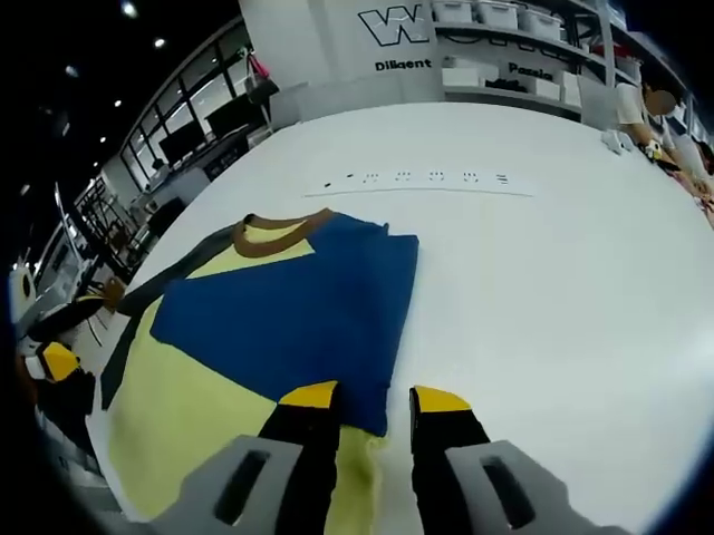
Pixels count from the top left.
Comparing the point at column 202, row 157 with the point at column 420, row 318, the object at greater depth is the point at column 202, row 157.
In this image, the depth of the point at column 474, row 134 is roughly 0.349 meters.
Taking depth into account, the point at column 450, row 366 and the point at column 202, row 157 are 2.183 meters apart.
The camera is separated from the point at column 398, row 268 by 0.171 meters.
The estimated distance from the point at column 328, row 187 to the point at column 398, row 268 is 0.188 meters.
